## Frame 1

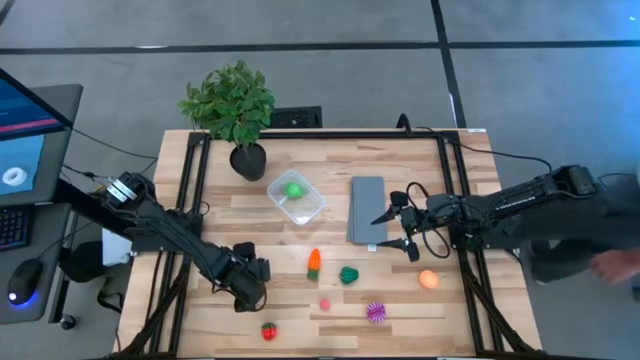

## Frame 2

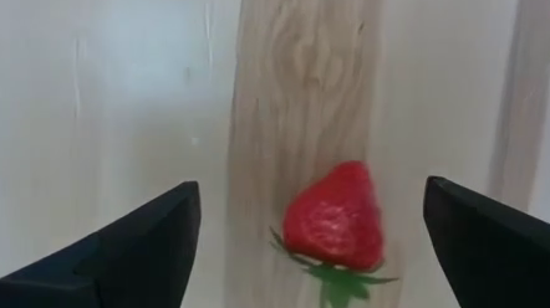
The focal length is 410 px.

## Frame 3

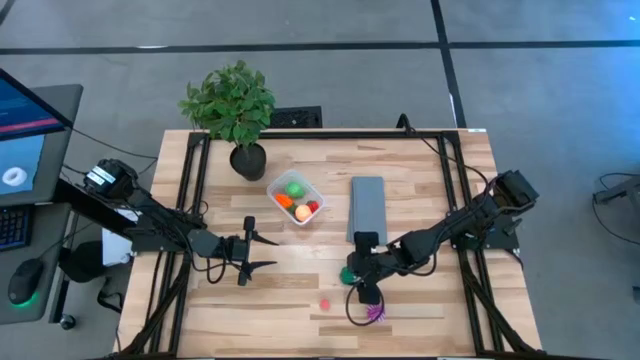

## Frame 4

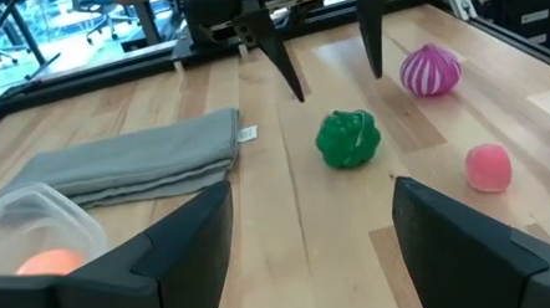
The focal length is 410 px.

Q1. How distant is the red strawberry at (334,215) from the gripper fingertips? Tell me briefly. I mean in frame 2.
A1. 1.6 centimeters away.

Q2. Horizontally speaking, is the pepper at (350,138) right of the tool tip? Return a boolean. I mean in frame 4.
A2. true

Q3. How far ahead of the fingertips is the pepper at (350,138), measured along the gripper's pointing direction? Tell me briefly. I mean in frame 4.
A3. 20.0 centimeters in the pointing direction.

